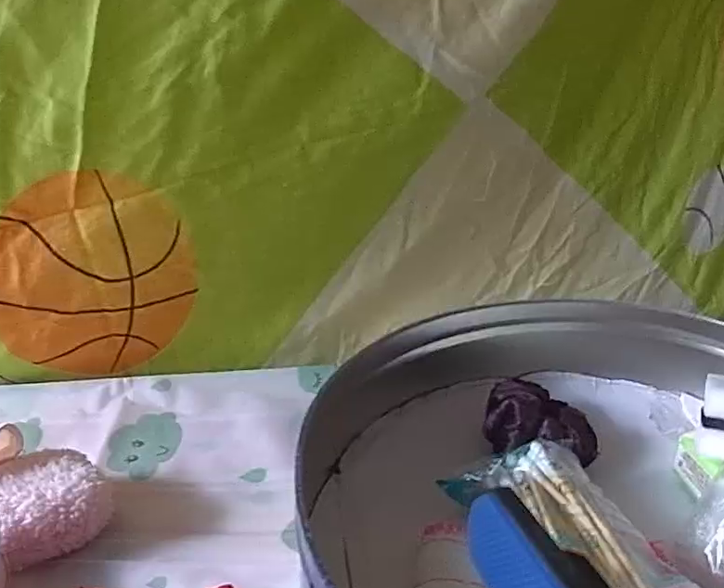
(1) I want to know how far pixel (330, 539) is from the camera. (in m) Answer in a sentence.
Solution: Relative to the camera, pixel (330, 539) sits at a depth of 0.220 m.
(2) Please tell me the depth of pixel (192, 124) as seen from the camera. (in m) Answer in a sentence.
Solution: The depth of pixel (192, 124) is 0.295 m.
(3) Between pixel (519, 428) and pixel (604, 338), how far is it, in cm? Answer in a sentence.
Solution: The direct distance between pixel (604, 338) and pixel (519, 428) works out to 10.5 cm.
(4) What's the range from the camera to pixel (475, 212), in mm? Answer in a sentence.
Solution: Pixel (475, 212) appears at a camera distance of 371 mm.
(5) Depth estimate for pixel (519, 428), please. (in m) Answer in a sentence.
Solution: The distance from the camera to pixel (519, 428) is 0.251 m.
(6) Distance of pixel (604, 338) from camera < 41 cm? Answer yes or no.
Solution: Yes.
